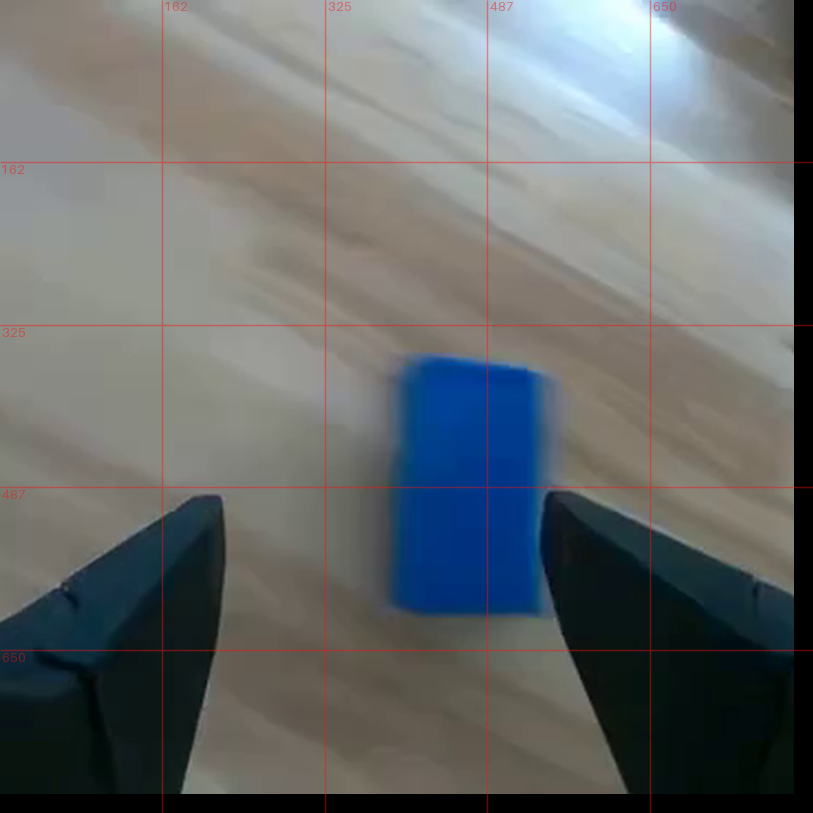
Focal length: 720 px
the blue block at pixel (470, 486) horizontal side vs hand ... right
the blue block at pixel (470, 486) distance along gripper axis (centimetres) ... 6
